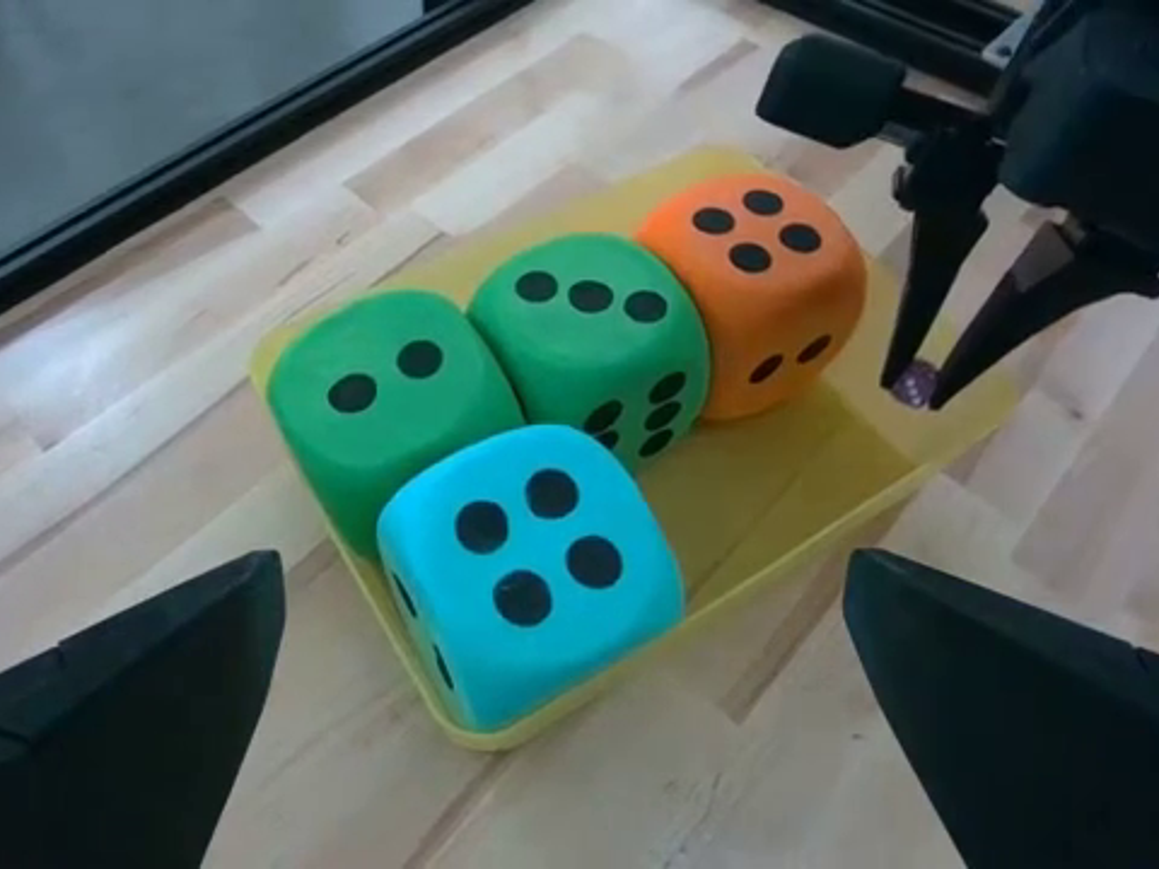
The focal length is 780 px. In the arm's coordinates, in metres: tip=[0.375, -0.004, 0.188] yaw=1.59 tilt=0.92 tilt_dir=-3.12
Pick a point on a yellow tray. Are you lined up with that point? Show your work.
Yellow tray: at (855, 520)
Spot straight below the gripper: (533, 798)
Gap right in the picture ≈ 0.139 m
Gap up in the picture ≈ 0.107 m
Picture right, in the arm's axes = (cos(yaw), sin(yaw)) = (cos(1.59), sin(1.59)) = (-0.019, 1.000)
Picture up, in the arm's axes = (-sin(yaw), cos(yaw)) = (-1.000, -0.019)
Move = gap right * picture right + gap up * picture up = 0.139 * (-0.019, 1.000) + 0.107 * (-1.000, -0.019) = (-0.110, 0.137) m
Target = tip + move = (0.375, -0.004) + (-0.110, 0.137) = (0.265, 0.133) m
Length of the move = sqrt((-0.110)^2 + 0.137^2) = 0.176 m
Lined up (within 0.02 m)? 0.176 >= 0.02, so no
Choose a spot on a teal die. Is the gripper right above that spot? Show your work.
Teal die: at (525, 556)
Spot straight below the gripper: (533, 798)
Gap right in the picture ≈ -0.004 m
Gap up in the picture ≈ 0.055 m
Picture right, in the arm's axes = (cos(yaw), sin(yaw)) = (cos(1.59), sin(1.59)) = (-0.019, 1.000)
Picture up, in the arm's axes = (-sin(yaw), cos(yaw)) = (-1.000, -0.019)
Move = gap right * picture right + gap up * picture up = -0.004 * (-0.019, 1.000) + 0.055 * (-1.000, -0.019) = (-0.055, -0.005) m
Target = tip + move = (0.375, -0.004) + (-0.055, -0.005) = (0.320, -0.009) m
Length of the move = sqrt((-0.055)^2 + (-0.005)^2) = 0.055 m
Lined up (within 0.02 m)? 0.055 >= 0.02, so no
